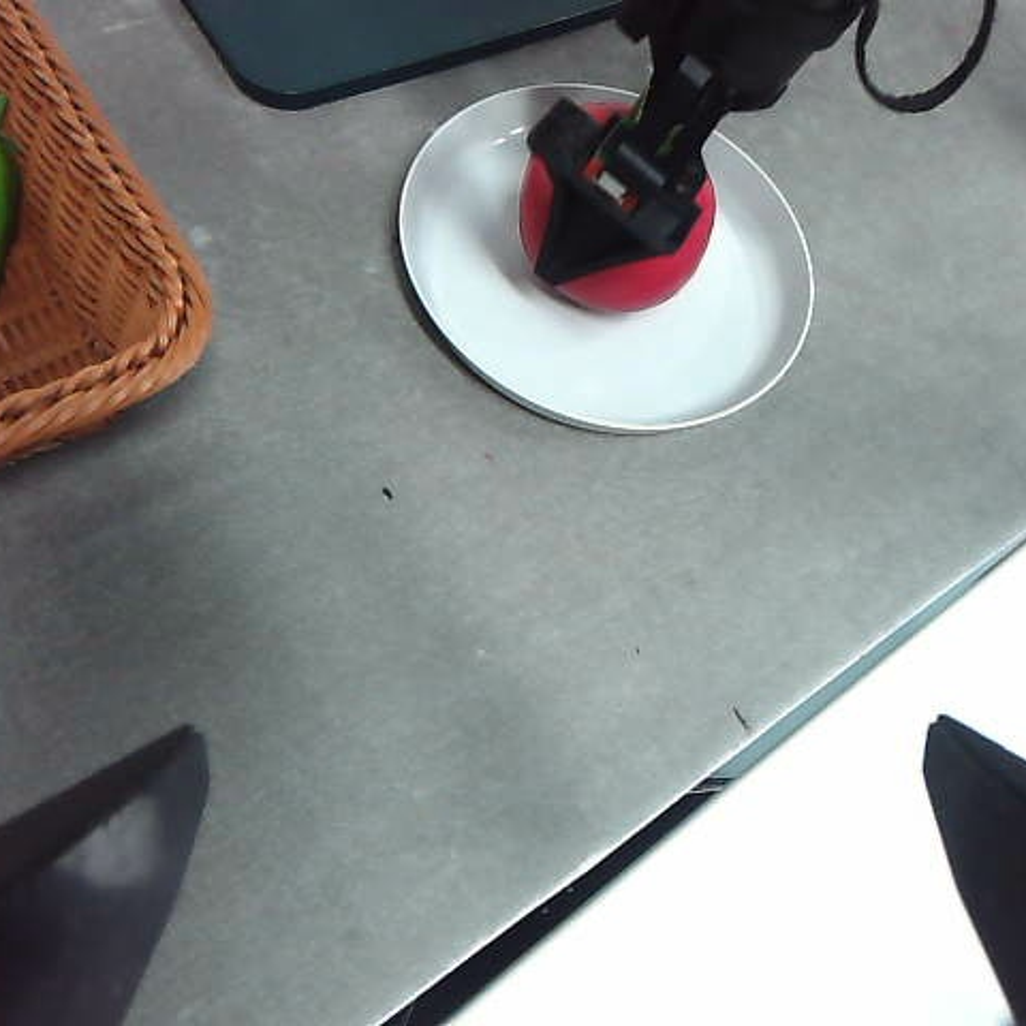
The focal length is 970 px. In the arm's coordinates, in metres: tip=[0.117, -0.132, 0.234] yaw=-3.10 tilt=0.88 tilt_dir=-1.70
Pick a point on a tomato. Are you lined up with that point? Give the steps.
Tomato: pixel (672, 261)
Where the gripper would land if lowered straight down: (439, 935)
Error right in the picture ≈ 0.073 m
Error up in the picture ≈ 0.243 m
Picture right, in the arm's axes = (cos(yaw), sin(yaw)) = (cos(-3.10), sin(-3.10)) = (-0.999, -0.042)
Picture up, in the arm's axes = (-sin(yaw), cos(yaw)) = (0.042, -0.999)
Move = error right × picture right + error up × picture up = 0.073 × (-0.999, -0.042) + 0.243 × (0.042, -0.999) = (-0.063, -0.246) m
New position = tip + move = (0.117, -0.132) + (-0.063, -0.246) = (0.054, -0.378) m
Length of the move = √((-0.063)² + (-0.246)²) = 0.254 m
Lined up (within 0.02 m)? 0.254 ≥ 0.02, so no
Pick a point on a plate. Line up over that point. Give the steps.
Plate: pixel (597, 362)
Where the gripper would land if lowered straight down: (439, 935)
Error right in the picture ≈ 0.052 m
Error up in the picture ≈ 0.224 m
Picture right, in the arm's axes = (cos(yaw), sin(yaw)) = (cos(-3.10), sin(-3.10)) = (-0.999, -0.042)
Picture up, in the arm's axes = (-sin(yaw), cos(yaw)) = (0.042, -0.999)
Move = error right × picture right + error up × picture up = 0.052 × (-0.999, -0.042) + 0.224 × (0.042, -0.999) = (-0.043, -0.226) m
New position = tip + move = (0.117, -0.132) + (-0.043, -0.226) = (0.074, -0.358) m
Length of the move = √((-0.043)² + (-0.226)²) = 0.230 m
Lined up before the move (within 0.02 m)? 0.230 ≥ 0.02, so no
